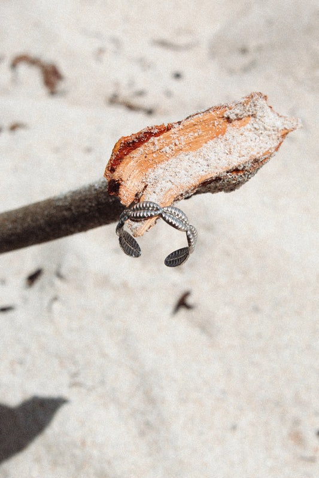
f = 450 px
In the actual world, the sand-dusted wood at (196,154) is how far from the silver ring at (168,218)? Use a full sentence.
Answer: Taking depth into account, the sand-dusted wood at (196,154) and the silver ring at (168,218) are 1.9cm apart.
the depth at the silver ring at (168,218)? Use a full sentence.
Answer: The distance from the camera to the silver ring at (168,218) comes out to 10.9cm.
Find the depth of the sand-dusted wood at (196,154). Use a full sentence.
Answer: The depth of the sand-dusted wood at (196,154) is 11.5cm.
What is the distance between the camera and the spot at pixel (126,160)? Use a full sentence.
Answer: The distance between the lens and the spot at pixel (126,160) is 11.4cm.
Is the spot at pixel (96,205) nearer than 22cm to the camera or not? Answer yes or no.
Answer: Yes.
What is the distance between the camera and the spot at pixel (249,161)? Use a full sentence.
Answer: The spot at pixel (249,161) sits 11.4cm from the camera.
